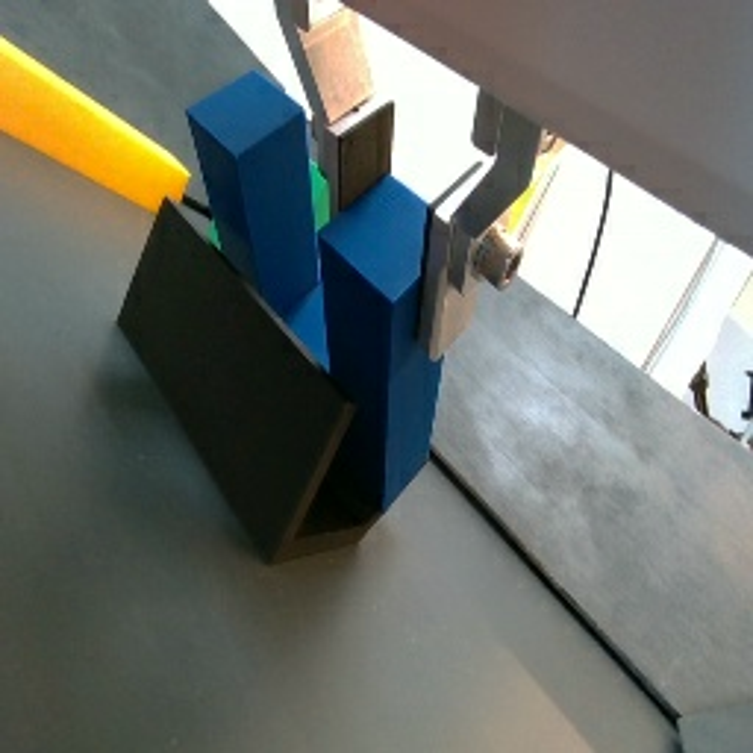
I'd like to know the width of the blue block @ (x=248, y=136).
About 38 millimetres, judging by the image.

